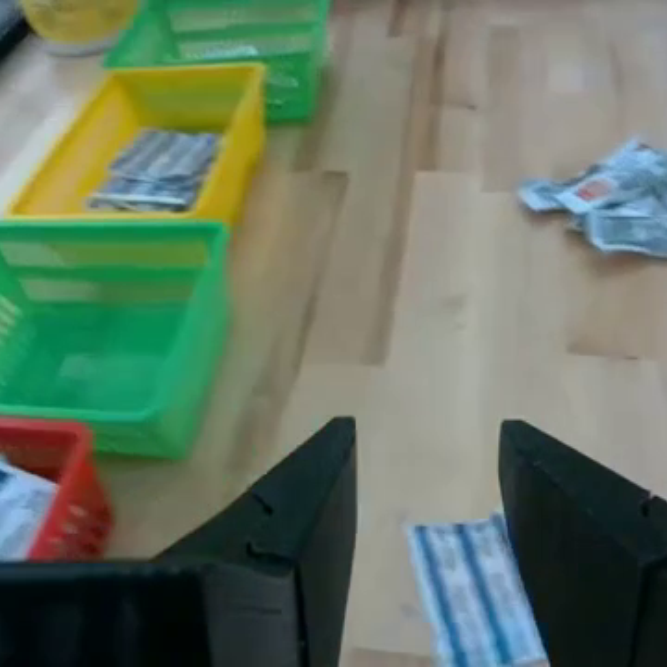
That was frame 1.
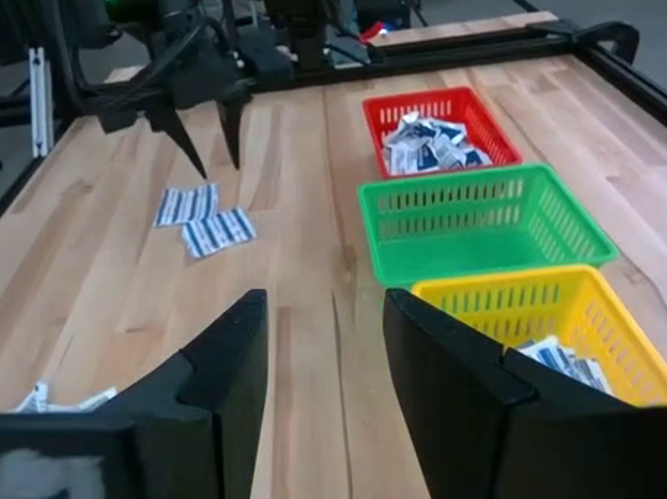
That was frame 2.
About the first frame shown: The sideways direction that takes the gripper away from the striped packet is left.
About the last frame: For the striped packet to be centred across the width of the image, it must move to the right.
